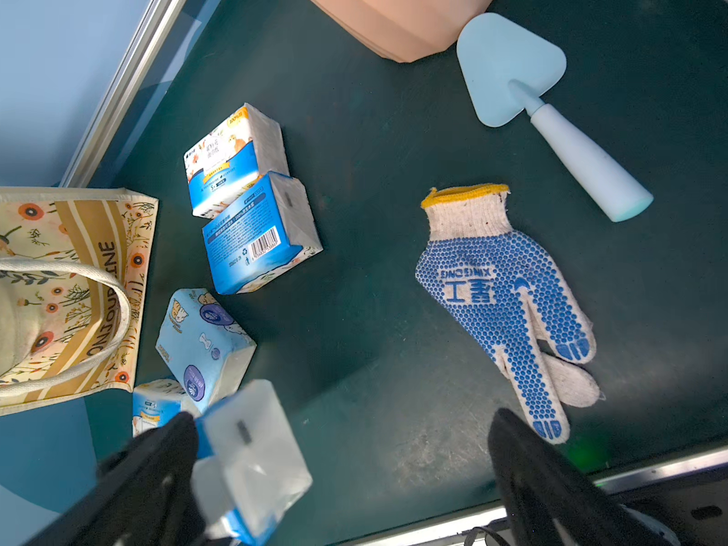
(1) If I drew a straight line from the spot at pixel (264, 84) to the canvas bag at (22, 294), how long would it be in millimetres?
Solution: 410
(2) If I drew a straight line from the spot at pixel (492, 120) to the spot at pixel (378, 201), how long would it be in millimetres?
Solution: 128
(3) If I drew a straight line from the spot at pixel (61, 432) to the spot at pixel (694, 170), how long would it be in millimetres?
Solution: 1099
